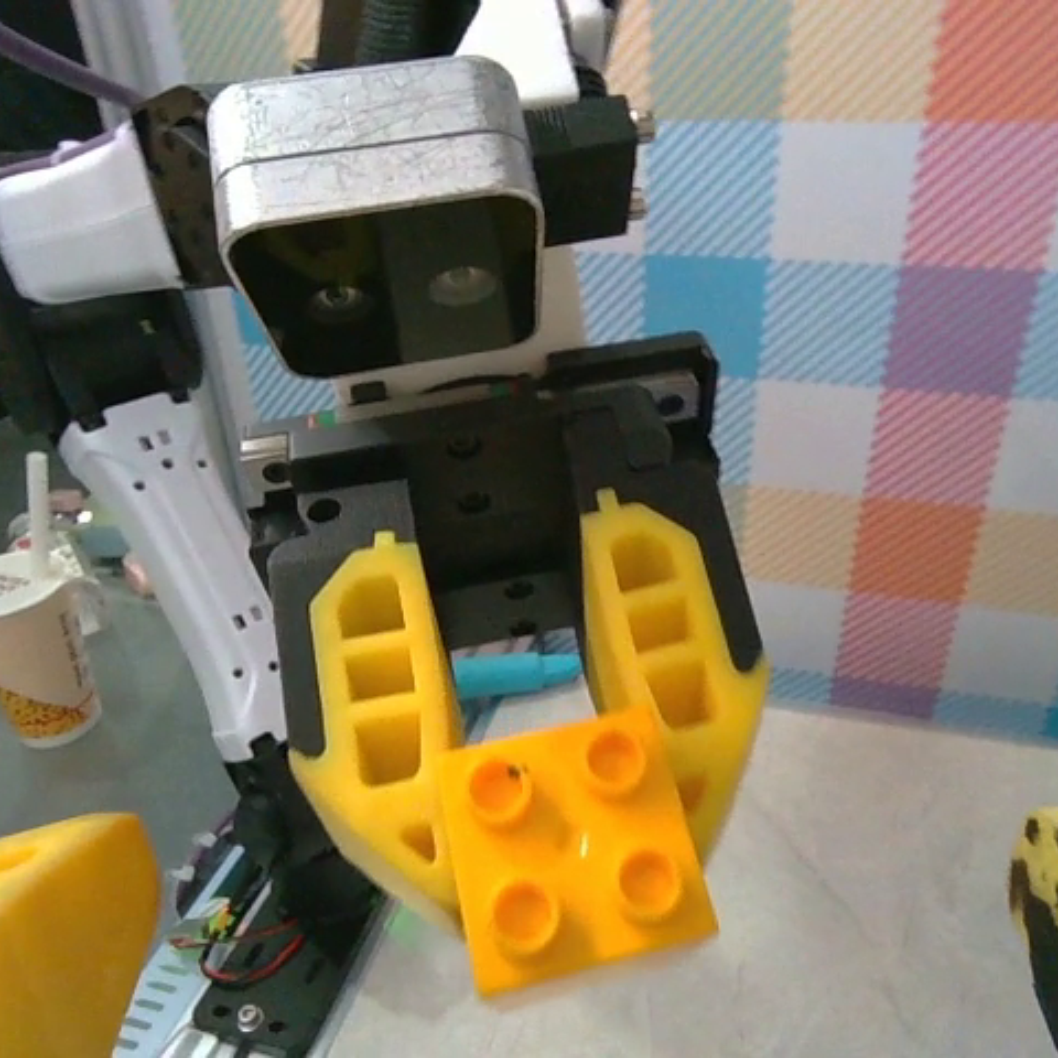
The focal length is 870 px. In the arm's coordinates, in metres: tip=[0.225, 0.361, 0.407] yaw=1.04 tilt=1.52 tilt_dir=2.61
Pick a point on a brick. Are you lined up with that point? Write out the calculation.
Brick: pixel (580, 847)
Going straight down, the gripper lands at: (578, 989)
Error right in the picture ≈ 0.000 m
Error up in the picture ≈ 0.015 m
Picture right, in the arm's axes = (cos(yaw), sin(yaw)) = (cos(1.04), sin(1.04)) = (0.506, 0.862)
Picture up, in the arm's axes = (-sin(yaw), cos(yaw)) = (-0.862, 0.506)
Move = error right × picture right + error up × picture up = 0.000 × (0.506, 0.862) + 0.015 × (-0.862, 0.506) = (-0.013, 0.008) m
New position = tip + move = (0.225, 0.361) + (-0.013, 0.008) = (0.212, 0.369) m
Length of the move = √((-0.013)² + 0.008²) = 0.015 m
Lined up (within 0.02 m)? 0.015 < 0.02, so yes
